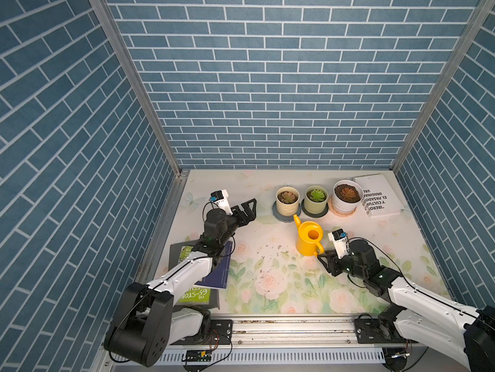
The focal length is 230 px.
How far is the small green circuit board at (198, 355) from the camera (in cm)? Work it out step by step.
Edges: (186, 355), (211, 355)
Actual size ≈ 7.9 cm
Size in pixels = 211 − 186 = 25 px
Depth = focal length × actual size ÷ size in pixels = 230 × 7.9 ÷ 25 = 72.7 cm
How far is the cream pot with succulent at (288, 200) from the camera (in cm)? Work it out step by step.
Edges: (288, 185), (288, 216)
Actual size ≈ 13.9 cm
Size in pixels = 216 − 185 = 31 px
Depth = focal length × actual size ÷ size in pixels = 230 × 13.9 ÷ 31 = 103.1 cm
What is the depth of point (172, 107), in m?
0.989
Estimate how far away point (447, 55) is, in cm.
84.2
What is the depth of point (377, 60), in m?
0.851
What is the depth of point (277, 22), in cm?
75.5
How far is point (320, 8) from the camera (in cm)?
72.5
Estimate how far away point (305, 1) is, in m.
0.715
